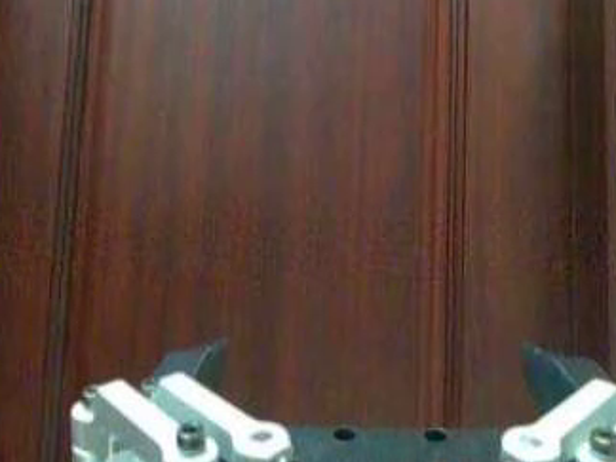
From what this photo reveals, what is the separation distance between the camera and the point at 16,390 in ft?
2.291

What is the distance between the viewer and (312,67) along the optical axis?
27.01 inches

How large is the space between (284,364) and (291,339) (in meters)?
0.021

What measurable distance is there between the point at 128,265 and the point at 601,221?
49.1cm

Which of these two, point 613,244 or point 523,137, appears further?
point 523,137

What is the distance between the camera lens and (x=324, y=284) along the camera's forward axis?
2.215 ft

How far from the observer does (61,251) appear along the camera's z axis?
701mm

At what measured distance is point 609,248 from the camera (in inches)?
21.86

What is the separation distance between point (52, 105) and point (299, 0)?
293mm

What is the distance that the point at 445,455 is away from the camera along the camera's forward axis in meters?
0.132

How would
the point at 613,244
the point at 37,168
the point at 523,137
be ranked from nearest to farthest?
the point at 613,244
the point at 523,137
the point at 37,168

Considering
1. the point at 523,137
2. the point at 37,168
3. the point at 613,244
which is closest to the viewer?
the point at 613,244

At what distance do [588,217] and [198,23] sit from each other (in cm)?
44.8

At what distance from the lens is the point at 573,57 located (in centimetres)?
64.0

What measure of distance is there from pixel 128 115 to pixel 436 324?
0.382 meters

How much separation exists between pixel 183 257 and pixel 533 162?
1.276ft

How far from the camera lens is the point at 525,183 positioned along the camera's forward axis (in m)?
0.656

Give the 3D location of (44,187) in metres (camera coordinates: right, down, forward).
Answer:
(-0.291, -0.038, 0.705)

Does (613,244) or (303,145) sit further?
(303,145)

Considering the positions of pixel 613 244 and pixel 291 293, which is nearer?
pixel 613 244

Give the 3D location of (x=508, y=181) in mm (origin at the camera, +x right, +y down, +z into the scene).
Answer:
(218, -41, 658)

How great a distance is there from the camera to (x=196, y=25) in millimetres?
701

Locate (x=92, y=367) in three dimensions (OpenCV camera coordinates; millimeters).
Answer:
(-230, 108, 693)
